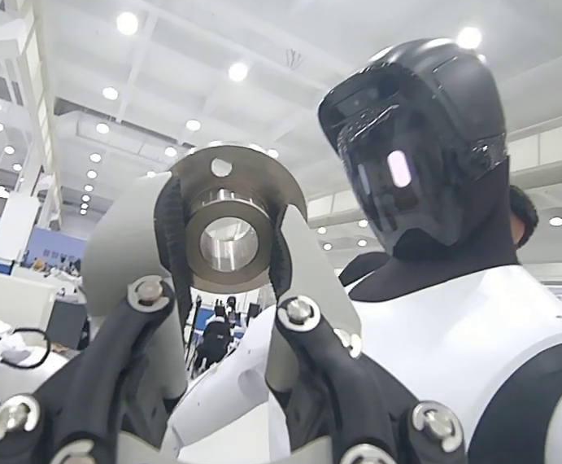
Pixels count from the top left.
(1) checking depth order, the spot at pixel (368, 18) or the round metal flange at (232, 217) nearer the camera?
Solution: round metal flange at (232, 217)
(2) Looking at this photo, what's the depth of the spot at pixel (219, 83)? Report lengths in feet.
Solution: 23.5
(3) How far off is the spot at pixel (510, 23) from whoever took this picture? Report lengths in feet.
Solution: 19.5
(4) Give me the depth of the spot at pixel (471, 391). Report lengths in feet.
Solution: 1.0
